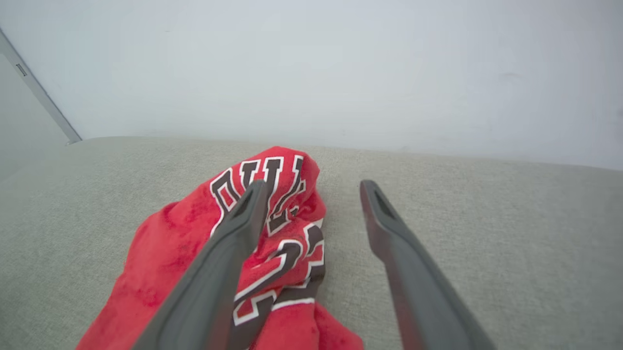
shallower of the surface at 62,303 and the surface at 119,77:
the surface at 62,303
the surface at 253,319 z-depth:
13.3 cm
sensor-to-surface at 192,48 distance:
49.4 cm
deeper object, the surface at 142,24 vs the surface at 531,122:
the surface at 142,24
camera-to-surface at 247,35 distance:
44.7 cm
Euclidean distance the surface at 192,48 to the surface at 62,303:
48.2 cm
